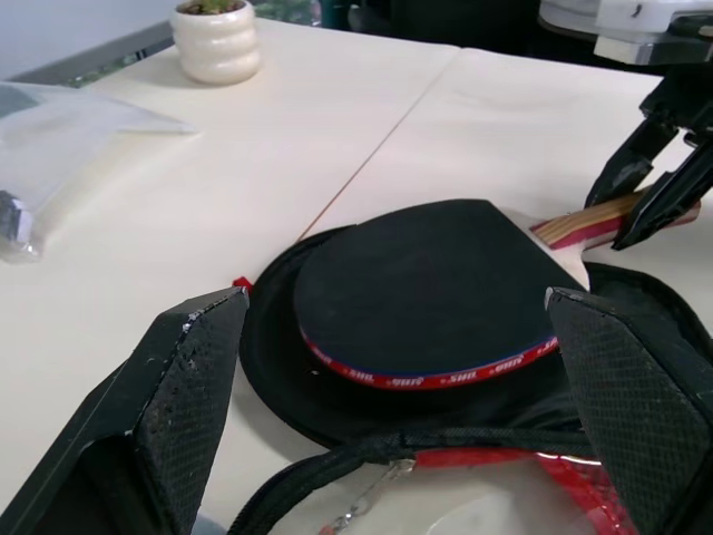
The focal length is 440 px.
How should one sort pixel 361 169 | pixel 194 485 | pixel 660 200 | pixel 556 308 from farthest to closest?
pixel 361 169 > pixel 660 200 > pixel 556 308 > pixel 194 485

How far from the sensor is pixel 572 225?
0.256 meters

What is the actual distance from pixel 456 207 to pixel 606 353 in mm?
214

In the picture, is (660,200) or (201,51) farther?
(201,51)

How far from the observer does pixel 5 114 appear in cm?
37.6

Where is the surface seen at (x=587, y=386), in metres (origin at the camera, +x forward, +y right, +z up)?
(0.085, 0.045, -0.022)

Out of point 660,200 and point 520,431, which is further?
point 660,200

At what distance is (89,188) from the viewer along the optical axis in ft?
1.197

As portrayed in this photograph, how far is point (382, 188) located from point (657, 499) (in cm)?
31.5

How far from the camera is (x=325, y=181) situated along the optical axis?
0.371m

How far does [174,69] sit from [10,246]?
13.69 inches

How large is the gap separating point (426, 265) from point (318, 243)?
89 millimetres

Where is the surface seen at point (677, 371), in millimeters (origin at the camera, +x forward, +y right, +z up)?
(63, 47, -15)

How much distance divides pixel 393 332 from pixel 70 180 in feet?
1.056

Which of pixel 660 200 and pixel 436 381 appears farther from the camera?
pixel 660 200

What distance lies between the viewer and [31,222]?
0.307 metres

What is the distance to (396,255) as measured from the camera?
0.255 metres

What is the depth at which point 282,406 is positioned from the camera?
0.696 feet

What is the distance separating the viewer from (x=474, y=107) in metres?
0.474

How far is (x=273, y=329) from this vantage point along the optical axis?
9.77 inches

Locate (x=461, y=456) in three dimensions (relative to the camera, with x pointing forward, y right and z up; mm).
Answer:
(181, 44, -77)

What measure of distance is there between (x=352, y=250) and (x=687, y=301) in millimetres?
212

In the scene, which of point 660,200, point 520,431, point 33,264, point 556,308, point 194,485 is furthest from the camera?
point 33,264
